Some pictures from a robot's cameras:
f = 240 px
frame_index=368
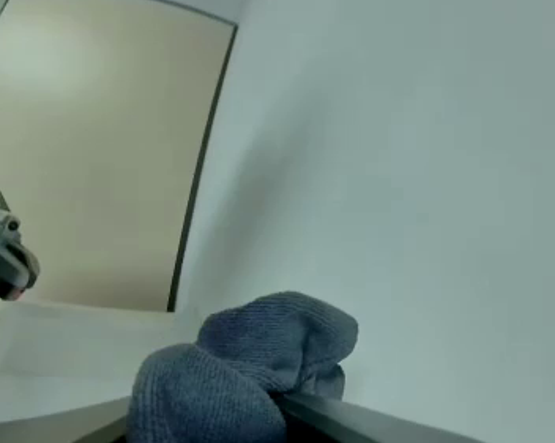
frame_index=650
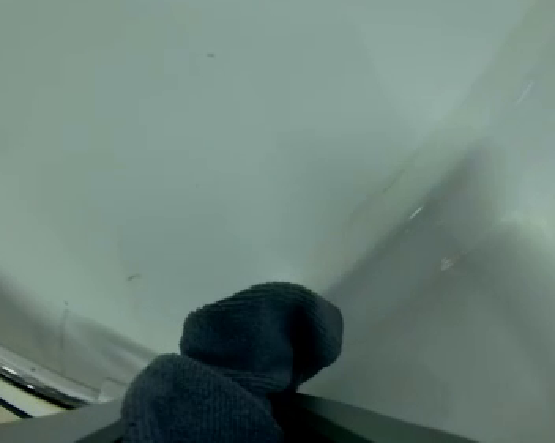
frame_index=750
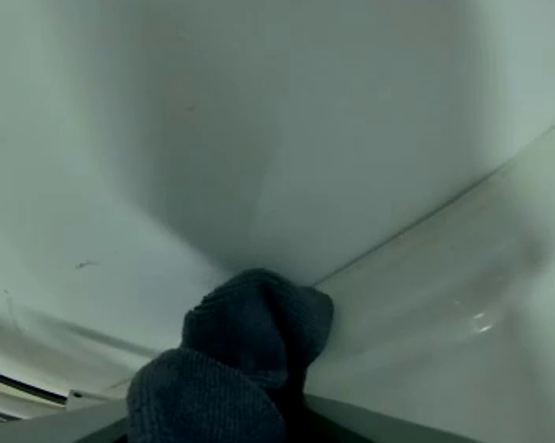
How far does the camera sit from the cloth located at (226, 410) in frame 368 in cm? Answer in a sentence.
Measured from the camera, the cloth located at (226, 410) in frame 368 is 5.6 cm away.

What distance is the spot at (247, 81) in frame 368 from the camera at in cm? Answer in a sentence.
Looking through the camera, the spot at (247, 81) in frame 368 is about 65.9 cm away.

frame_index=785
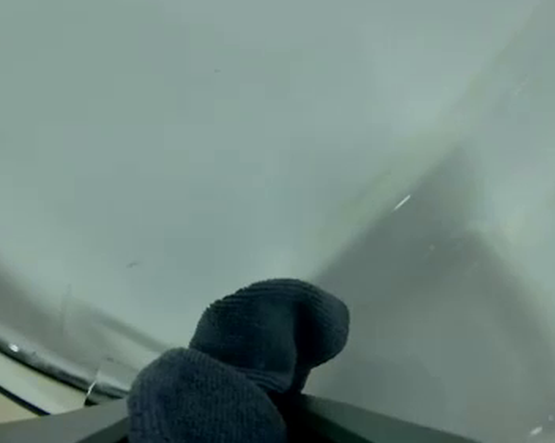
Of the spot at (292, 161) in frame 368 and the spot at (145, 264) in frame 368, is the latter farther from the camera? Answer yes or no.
Yes.

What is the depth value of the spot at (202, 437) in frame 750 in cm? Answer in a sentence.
The spot at (202, 437) in frame 750 lies at roughly 5.6 cm from the camera.

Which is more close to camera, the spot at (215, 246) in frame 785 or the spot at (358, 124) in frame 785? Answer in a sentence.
From the camera's viewpoint, the closer of the spot at (215, 246) in frame 785 and the spot at (358, 124) in frame 785 is the spot at (358, 124) in frame 785.

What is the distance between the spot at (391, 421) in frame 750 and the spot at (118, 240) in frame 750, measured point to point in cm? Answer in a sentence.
Taking depth into account, the spot at (391, 421) in frame 750 and the spot at (118, 240) in frame 750 are 13.0 cm apart.

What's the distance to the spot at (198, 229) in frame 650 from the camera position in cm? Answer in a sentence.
The estimated depth of the spot at (198, 229) in frame 650 from the camera is 12.1 cm.

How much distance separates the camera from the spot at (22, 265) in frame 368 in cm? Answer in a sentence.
The photo places the spot at (22, 265) in frame 368 at a depth of 19.5 cm.

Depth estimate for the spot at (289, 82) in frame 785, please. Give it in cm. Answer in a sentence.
The spot at (289, 82) in frame 785 lies at roughly 10.6 cm from the camera.

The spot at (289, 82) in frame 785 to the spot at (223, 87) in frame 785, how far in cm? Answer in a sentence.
Taking depth into account, the spot at (289, 82) in frame 785 and the spot at (223, 87) in frame 785 are 3.0 cm apart.

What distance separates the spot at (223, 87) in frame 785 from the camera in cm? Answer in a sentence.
The camera is separated from the spot at (223, 87) in frame 785 by 10.6 cm.

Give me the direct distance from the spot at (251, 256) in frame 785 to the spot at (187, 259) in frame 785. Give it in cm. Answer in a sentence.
The distance of the spot at (251, 256) in frame 785 from the spot at (187, 259) in frame 785 is about 4.3 cm.

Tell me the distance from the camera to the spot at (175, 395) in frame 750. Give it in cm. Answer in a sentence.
The depth of the spot at (175, 395) in frame 750 is 6.1 cm.

